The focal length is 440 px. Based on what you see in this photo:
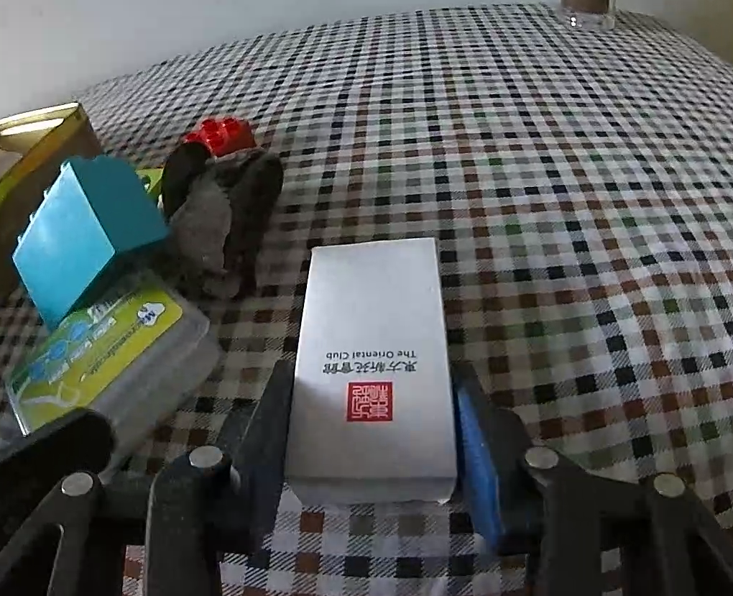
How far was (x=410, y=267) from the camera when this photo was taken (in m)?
0.13

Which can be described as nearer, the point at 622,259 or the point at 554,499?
the point at 554,499

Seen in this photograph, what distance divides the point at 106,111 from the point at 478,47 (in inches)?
13.38

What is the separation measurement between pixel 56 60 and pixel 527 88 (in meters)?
0.54

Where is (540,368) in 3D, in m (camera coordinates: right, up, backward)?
(0.054, -0.023, -0.130)

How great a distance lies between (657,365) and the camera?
4.70 inches

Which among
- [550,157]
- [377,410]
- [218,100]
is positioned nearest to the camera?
[377,410]

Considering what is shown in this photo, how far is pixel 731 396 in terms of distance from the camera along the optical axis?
10.7 cm

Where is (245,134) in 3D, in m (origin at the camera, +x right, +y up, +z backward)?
(-0.066, 0.088, -0.222)

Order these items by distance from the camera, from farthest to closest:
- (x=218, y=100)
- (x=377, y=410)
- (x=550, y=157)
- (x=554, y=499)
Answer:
(x=218, y=100), (x=550, y=157), (x=377, y=410), (x=554, y=499)

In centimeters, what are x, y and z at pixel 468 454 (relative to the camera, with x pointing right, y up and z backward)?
(2.2, -3.4, -8.9)

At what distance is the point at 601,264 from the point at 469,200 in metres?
0.06

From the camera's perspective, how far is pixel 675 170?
0.592 ft

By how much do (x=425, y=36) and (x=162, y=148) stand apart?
0.24 meters

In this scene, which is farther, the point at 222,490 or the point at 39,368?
the point at 39,368

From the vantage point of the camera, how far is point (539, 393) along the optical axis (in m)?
0.12

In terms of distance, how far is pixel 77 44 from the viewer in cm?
38.4

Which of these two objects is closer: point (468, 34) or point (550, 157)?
point (550, 157)

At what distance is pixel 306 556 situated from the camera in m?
0.10

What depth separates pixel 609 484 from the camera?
0.07m

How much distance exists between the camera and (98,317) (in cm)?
13.4

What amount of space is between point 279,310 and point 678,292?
15.0 cm

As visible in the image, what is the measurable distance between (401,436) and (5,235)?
9.12 inches
